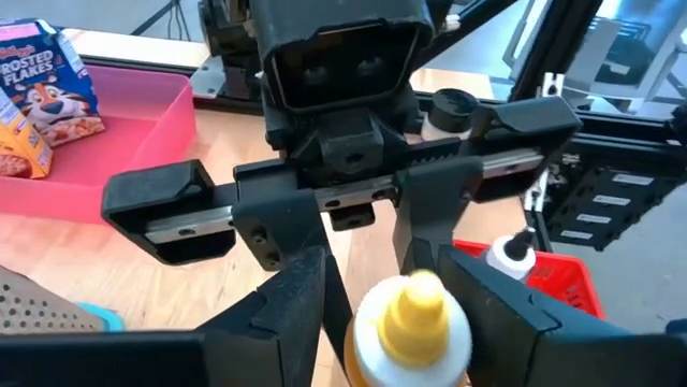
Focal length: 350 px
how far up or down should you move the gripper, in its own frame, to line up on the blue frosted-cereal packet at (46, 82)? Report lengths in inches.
up 2in
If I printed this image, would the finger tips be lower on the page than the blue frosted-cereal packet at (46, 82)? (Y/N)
Y
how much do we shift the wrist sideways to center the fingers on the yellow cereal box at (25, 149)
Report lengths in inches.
left 13in
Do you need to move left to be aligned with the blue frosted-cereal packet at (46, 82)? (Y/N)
Y
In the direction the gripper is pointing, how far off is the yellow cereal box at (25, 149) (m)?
0.25m
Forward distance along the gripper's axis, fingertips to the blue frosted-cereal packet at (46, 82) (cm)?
29cm
